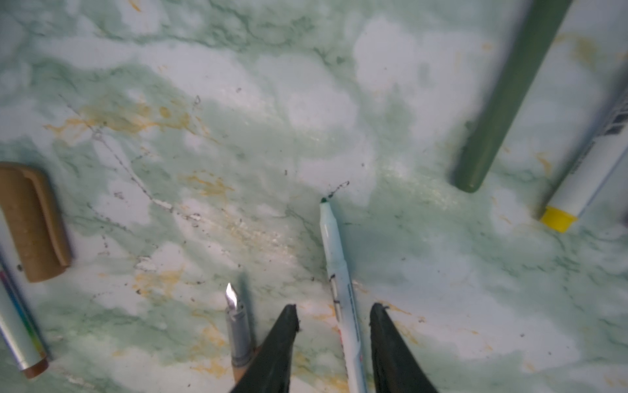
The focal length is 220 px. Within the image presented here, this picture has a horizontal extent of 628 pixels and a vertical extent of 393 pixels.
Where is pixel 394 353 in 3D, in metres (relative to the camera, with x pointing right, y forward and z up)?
(0.019, 0.066, -0.046)

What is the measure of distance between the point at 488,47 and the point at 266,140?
99 millimetres

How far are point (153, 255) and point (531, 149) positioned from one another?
19.0 cm

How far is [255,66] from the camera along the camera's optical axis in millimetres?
95

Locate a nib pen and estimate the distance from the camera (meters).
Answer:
(237,333), 0.114 meters

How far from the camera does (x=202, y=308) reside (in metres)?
0.123

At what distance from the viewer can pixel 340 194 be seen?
10.4cm

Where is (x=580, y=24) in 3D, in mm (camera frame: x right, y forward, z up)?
(95, 84, 60)

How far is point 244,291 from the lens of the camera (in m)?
0.119

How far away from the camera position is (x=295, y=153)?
0.101 meters

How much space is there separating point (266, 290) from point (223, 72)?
4.04 inches

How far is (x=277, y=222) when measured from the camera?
0.109 m

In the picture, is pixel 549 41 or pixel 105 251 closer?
pixel 549 41

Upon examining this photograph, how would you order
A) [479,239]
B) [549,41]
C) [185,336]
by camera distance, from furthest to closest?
[185,336] → [479,239] → [549,41]

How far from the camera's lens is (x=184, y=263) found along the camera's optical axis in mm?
118

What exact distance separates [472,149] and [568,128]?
0.138ft

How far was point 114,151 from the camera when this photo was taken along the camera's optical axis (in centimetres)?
10.7

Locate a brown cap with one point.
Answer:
(33, 221)

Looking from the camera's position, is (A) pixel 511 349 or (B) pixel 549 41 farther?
(A) pixel 511 349

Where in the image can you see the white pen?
(336,272)
